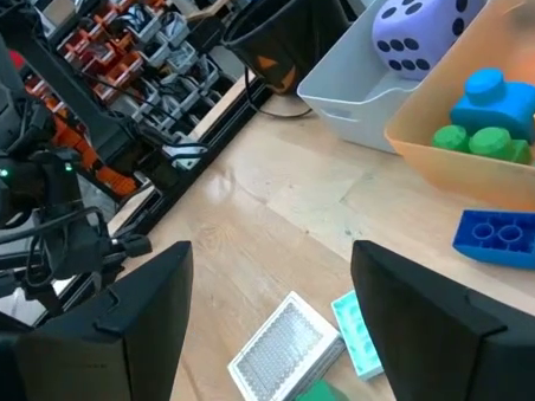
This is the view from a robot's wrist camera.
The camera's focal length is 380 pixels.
left or right for the blue brick at x=502, y=237
Answer in JSON.
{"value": "right"}
How far back from the lens is the blue brick at x=502, y=237? Measure in cm. Answer in JSON.
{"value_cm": 25.5}
